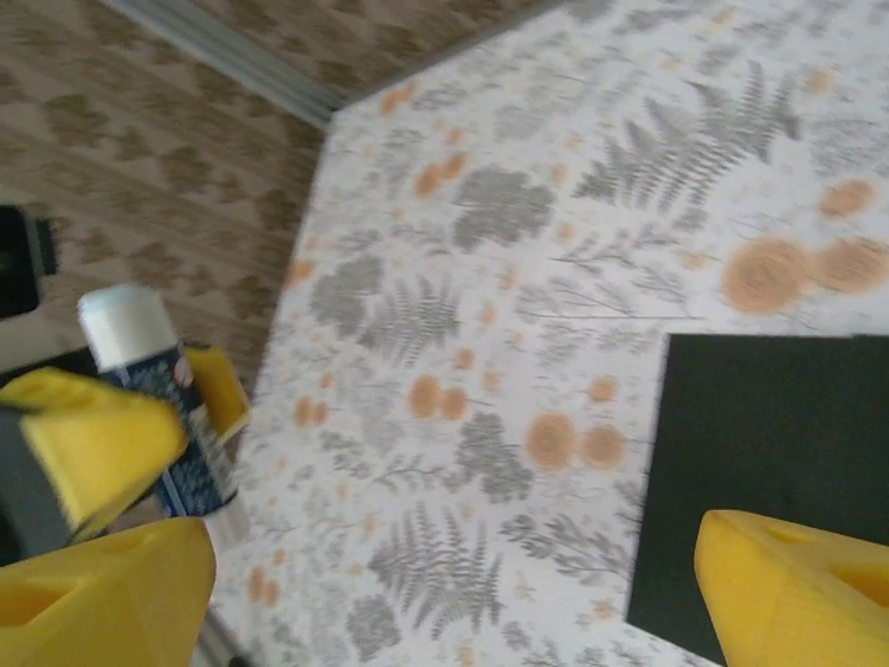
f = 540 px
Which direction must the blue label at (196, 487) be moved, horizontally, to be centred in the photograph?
Right.
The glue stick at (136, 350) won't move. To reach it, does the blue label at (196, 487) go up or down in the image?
Up.
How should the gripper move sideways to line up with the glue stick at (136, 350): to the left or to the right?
Left.
